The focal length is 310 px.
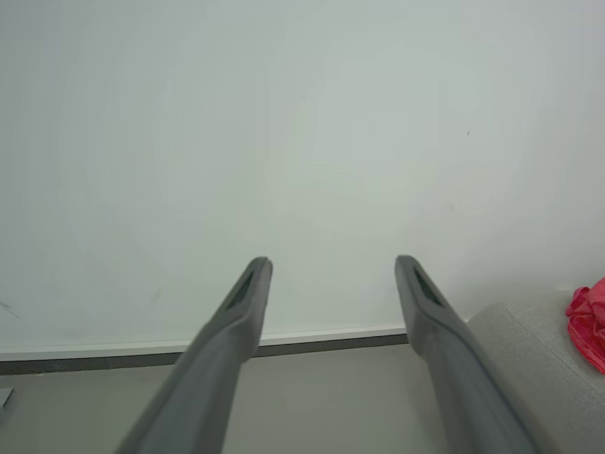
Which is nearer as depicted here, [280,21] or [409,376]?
[280,21]

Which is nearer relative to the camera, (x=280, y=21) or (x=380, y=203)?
(x=280, y=21)

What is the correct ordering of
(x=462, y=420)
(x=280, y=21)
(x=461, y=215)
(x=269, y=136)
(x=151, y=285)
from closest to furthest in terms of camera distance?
(x=462, y=420) → (x=280, y=21) → (x=269, y=136) → (x=151, y=285) → (x=461, y=215)

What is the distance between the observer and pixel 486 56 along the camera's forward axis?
21.84 inches

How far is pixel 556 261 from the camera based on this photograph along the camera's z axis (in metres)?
0.854

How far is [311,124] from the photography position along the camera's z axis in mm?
552

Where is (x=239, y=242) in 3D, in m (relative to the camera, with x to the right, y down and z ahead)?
(-0.123, 0.032, 0.624)

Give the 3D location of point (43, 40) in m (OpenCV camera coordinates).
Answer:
(-0.354, -0.255, 0.434)

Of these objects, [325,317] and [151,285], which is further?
[325,317]

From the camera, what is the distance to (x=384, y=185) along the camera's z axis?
63.2cm

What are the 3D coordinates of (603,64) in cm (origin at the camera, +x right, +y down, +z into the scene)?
(65.5, -36.0, 60.1)

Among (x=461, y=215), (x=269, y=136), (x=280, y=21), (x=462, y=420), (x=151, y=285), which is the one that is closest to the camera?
(x=462, y=420)

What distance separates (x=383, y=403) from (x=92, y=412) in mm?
608

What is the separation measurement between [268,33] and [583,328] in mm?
684

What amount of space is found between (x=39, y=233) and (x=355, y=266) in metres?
0.601

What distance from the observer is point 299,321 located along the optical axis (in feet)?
2.452

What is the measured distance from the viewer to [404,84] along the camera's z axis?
0.551 metres

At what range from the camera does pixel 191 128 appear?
20.42 inches

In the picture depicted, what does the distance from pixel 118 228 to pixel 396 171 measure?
21.04 inches

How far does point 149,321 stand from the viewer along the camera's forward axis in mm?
662

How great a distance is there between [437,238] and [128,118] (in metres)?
0.666

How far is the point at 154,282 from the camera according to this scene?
2.047 feet

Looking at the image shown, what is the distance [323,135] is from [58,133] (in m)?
0.417
